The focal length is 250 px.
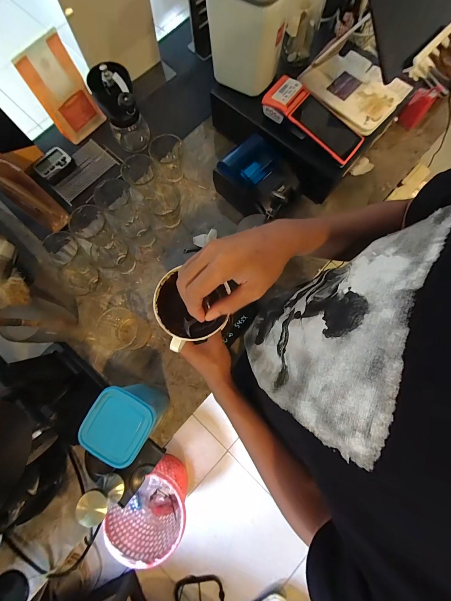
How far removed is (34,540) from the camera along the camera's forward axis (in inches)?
19.64

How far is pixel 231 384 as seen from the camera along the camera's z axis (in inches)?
16.40

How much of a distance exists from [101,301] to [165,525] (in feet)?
3.920

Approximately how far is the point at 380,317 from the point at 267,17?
0.571 meters

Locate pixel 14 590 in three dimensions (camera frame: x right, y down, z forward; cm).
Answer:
(-29.6, 40.8, 36.0)

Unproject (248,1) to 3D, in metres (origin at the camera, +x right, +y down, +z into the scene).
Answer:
(0.039, -0.492, 0.418)

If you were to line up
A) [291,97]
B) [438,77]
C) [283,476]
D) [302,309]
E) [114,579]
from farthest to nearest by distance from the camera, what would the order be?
[114,579], [438,77], [291,97], [283,476], [302,309]

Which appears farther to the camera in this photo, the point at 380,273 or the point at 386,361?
the point at 380,273

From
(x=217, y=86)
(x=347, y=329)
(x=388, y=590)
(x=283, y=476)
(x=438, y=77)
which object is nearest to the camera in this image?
(x=388, y=590)

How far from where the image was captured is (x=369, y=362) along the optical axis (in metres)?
0.175

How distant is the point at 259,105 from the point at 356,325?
0.580 meters

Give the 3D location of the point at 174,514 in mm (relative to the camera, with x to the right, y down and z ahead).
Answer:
(-245, 1037, 1230)

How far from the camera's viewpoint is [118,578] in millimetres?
1312

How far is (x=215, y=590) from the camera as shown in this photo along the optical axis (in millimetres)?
1254

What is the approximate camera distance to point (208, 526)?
4.783ft

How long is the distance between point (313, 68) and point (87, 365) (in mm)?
805

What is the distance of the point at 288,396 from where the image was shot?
237 millimetres

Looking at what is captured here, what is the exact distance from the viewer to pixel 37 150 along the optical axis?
2.048ft

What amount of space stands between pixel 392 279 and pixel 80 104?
2.611 feet

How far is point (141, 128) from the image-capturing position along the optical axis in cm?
64.1

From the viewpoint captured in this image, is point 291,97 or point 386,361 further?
point 291,97

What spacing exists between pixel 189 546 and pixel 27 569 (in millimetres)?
1227

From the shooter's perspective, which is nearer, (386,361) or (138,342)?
(386,361)
